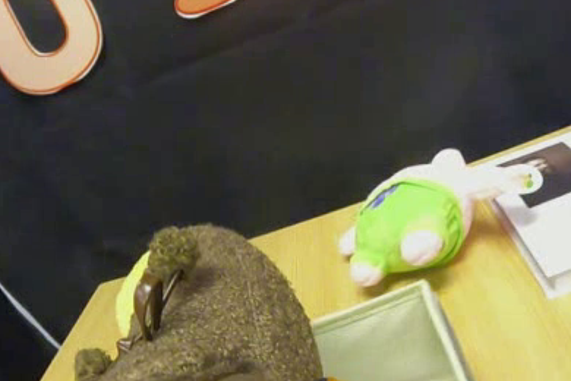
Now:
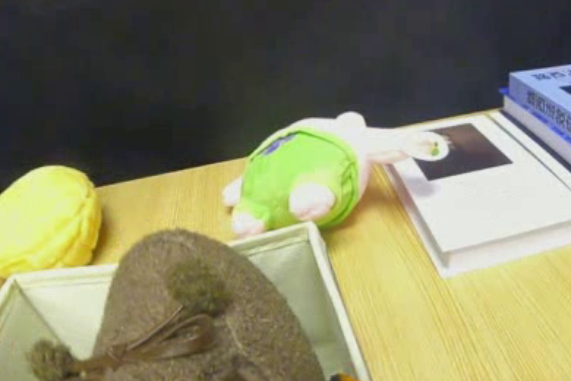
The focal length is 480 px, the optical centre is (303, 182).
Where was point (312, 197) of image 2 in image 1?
[421, 243]
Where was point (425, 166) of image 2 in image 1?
[524, 196]
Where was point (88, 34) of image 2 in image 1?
[186, 106]
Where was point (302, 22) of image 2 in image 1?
[386, 67]
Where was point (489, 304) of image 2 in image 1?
out of view
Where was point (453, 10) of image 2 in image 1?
[525, 31]
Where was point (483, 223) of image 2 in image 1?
out of view
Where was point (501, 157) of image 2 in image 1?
out of view
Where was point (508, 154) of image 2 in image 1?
out of view
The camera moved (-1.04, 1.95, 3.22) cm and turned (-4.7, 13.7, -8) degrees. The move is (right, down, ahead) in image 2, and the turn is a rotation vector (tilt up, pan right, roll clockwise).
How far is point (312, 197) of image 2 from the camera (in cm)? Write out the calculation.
In image 1: (421, 243)
Lens distortion: too large to triangulate
Depth by eye ≈ 41.9 cm
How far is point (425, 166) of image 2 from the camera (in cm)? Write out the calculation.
In image 1: (524, 196)
Lens distortion: too large to triangulate
Depth by eye ≈ 52.8 cm
